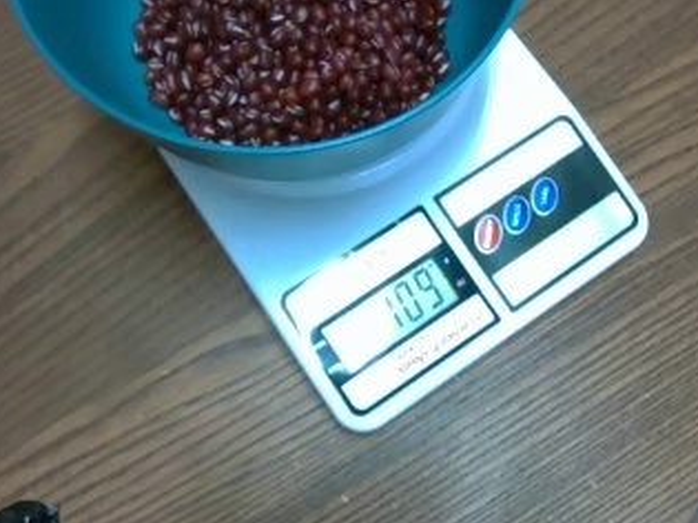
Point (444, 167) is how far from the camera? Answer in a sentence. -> The estimated depth of point (444, 167) from the camera is 29 centimeters.
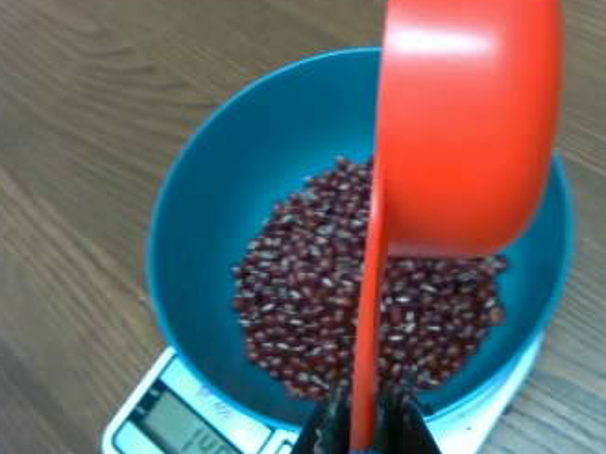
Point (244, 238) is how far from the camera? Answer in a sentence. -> The estimated depth of point (244, 238) from the camera is 30 centimeters.
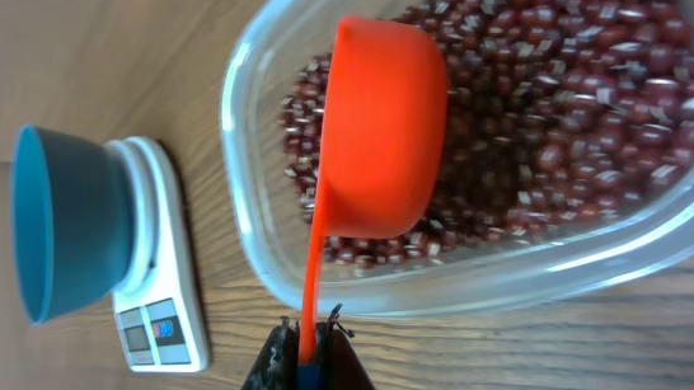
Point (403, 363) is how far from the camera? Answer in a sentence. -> The estimated depth of point (403, 363) from the camera is 20 centimeters.
